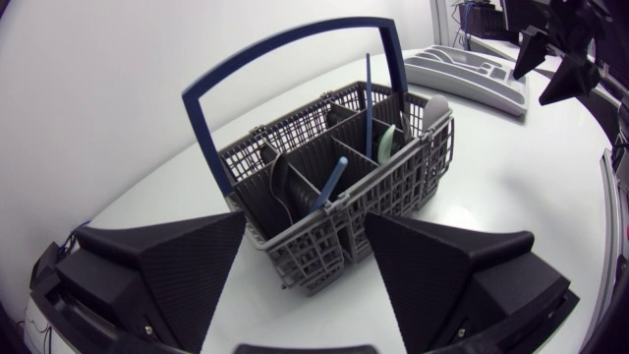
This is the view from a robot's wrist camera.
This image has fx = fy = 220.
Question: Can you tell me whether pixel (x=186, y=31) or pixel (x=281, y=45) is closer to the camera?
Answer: pixel (x=281, y=45)

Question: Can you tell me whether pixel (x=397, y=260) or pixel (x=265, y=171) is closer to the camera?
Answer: pixel (x=397, y=260)

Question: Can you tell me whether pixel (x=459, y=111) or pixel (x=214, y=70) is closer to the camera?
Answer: pixel (x=214, y=70)

